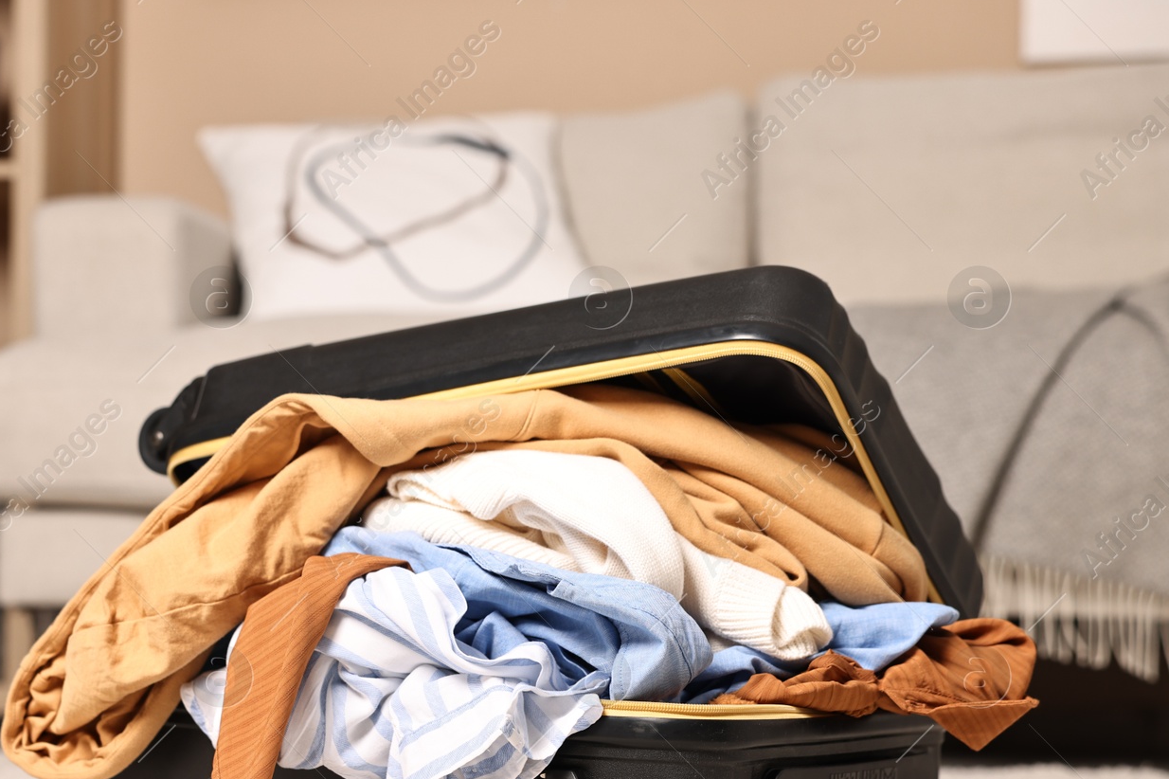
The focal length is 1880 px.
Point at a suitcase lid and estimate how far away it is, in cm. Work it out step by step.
Location: (630, 346)
Edges: (157, 413), (896, 407)
Span in pixels = √((896 - 157)² + (413 - 407)²) = 739 px
Actual span ≈ 50.9 cm
Depth = focal length × actual span / span in pixels = 1880 × 50.9 / 739 = 129.5 cm
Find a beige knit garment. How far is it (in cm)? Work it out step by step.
Location: (597, 537)
Edges: (396, 474), (828, 628)
Span in pixels = √((828 - 396)² + (628 - 474)²) = 459 px
Actual span ≈ 30.8 cm
Depth = focal length × actual span / span in pixels = 1880 × 30.8 / 459 = 126.2 cm
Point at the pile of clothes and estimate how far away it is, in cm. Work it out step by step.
Location: (494, 598)
Edges: (32, 651), (1025, 636)
Span in pixels = √((1025 - 32)² + (651 - 636)²) = 993 px
Actual span ≈ 67.5 cm
Depth = focal length × actual span / span in pixels = 1880 × 67.5 / 993 = 127.8 cm
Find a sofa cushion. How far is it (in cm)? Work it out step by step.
Location: (396, 216)
Edges: (233, 209), (566, 222)
Span in pixels = √((566 - 233)² + (222 - 209)²) = 333 px
Actual span ≈ 45.4 cm
Depth = focal length × actual span / span in pixels = 1880 × 45.4 / 333 = 256.3 cm
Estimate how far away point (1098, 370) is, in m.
1.940
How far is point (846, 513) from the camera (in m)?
1.318
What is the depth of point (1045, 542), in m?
1.901
